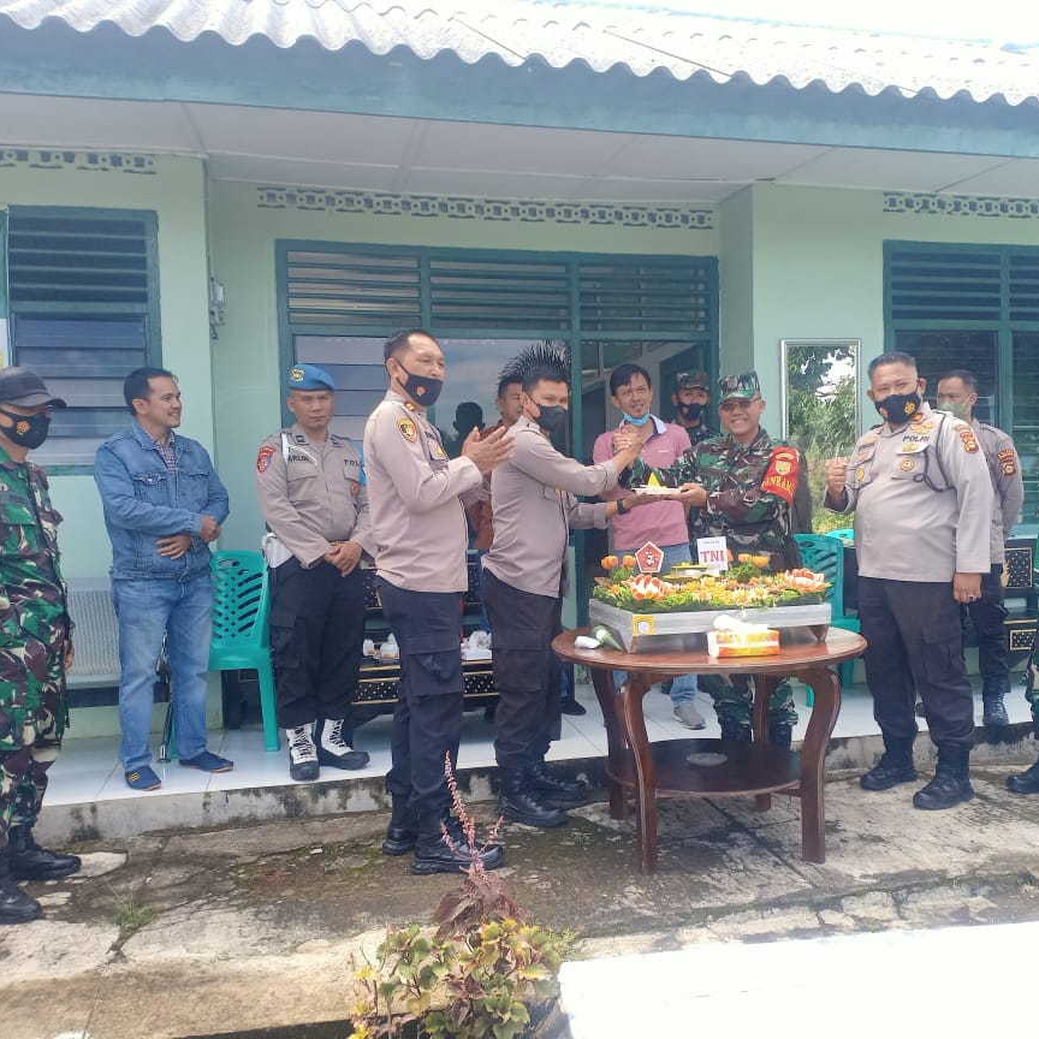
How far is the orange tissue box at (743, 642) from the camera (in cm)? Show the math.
Edge pixels: (707, 644), (779, 640)
True size ≈ 26.6 cm
Size in pixels = √((779 − 707)² + (644 − 640)²) = 72 px
Focal length ≈ 960 px
Depth = focal length × true size / size in pixels = 960 × 26.6 / 72 = 354.7 cm
